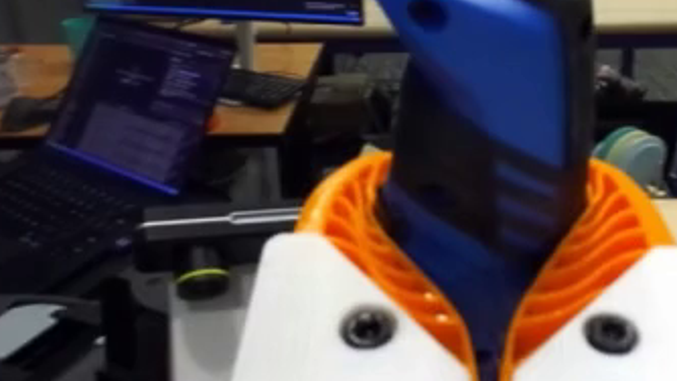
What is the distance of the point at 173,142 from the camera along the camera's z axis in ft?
3.40

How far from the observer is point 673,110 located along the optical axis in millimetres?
2193

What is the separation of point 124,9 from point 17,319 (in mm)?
1352

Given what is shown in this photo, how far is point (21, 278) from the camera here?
2.905 feet

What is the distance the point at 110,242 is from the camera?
92.2 centimetres

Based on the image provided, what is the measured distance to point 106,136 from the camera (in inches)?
43.03

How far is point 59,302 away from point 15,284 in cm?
47.6

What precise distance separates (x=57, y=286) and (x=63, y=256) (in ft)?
0.19

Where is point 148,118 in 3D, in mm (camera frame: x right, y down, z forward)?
(-252, -100, 1060)

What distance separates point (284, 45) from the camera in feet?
6.49

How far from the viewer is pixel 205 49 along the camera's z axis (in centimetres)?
103.4

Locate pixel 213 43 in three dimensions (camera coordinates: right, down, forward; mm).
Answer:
(-165, -200, 1031)

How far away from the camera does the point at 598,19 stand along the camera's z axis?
2.13m
